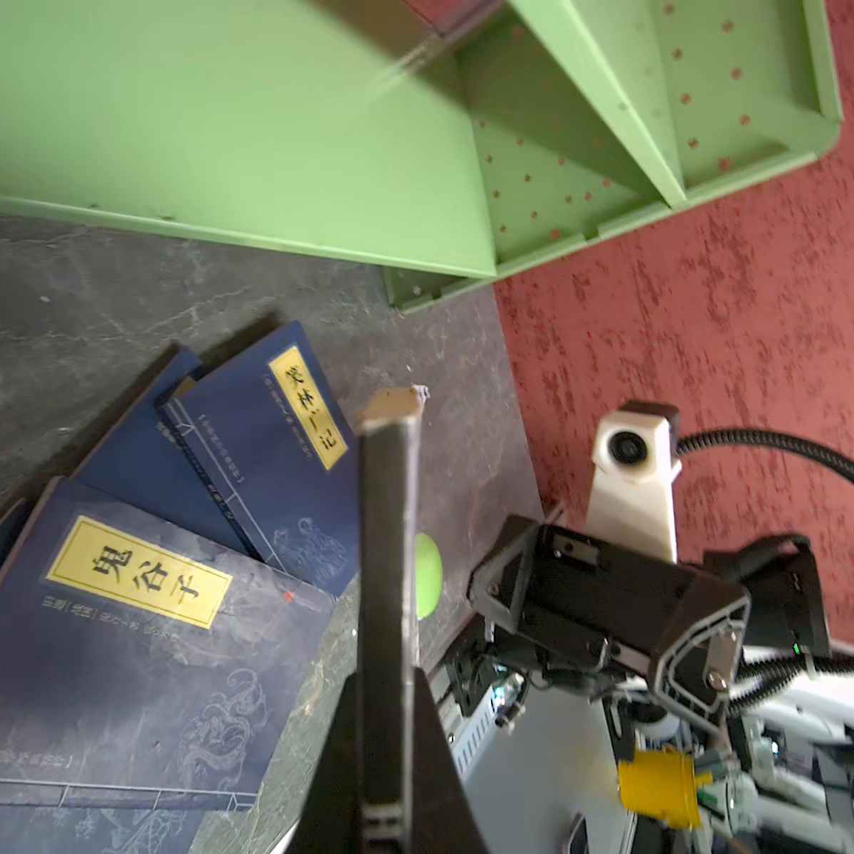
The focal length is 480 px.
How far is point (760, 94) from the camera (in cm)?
30.9
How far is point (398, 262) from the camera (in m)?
0.325
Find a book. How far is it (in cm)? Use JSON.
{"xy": [114, 692], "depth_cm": 24.5}
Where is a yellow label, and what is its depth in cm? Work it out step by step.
Pixel: (110, 564)
Edge pixels: (62, 546), (218, 609)
Size in the image = sqrt((218 - 62)^2 + (609 - 546)^2) = 168 px
True size ≈ 8.8 cm
Distance = focal length * true size / size in the image = 480 * 8.8 / 168 = 25.1 cm
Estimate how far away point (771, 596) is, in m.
0.289
